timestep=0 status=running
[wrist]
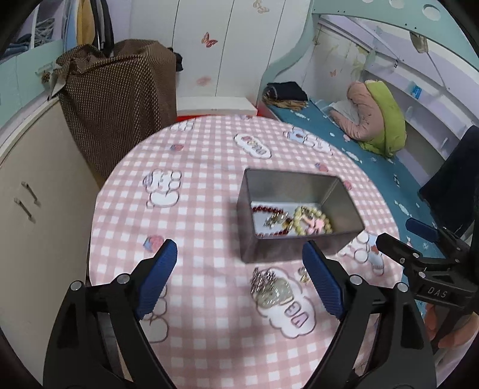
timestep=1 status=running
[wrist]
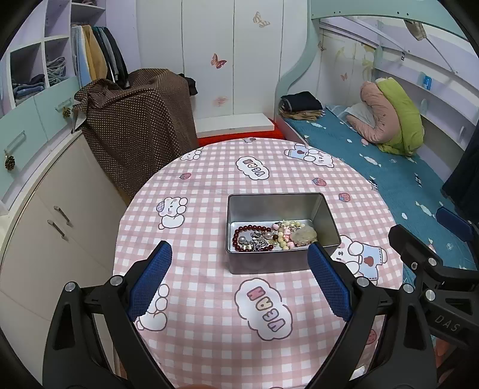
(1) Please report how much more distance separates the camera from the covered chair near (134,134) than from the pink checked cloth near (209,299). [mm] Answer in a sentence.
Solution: The covered chair near (134,134) is 511 millimetres farther back.
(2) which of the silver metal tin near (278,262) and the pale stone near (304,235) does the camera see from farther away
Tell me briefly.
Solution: The pale stone, I'd say.
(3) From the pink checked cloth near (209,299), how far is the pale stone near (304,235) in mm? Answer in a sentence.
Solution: I get 170 millimetres.
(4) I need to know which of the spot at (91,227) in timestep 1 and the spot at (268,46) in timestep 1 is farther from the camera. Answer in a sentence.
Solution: I think the spot at (268,46) in timestep 1.
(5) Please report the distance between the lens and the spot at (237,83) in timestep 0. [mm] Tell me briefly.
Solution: 1365 millimetres or so.
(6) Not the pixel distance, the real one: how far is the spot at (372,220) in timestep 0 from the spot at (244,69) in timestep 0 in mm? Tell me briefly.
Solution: About 1471 millimetres, straight-line.
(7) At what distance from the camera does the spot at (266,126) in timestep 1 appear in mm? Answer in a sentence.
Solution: Its depth is about 1333 millimetres.
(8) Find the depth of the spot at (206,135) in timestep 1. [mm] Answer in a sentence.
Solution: The depth is 1311 millimetres.
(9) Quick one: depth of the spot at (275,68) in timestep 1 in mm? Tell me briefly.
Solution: Approximately 1277 millimetres.
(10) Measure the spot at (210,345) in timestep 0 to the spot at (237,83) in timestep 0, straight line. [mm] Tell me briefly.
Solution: Looks like 1630 millimetres.
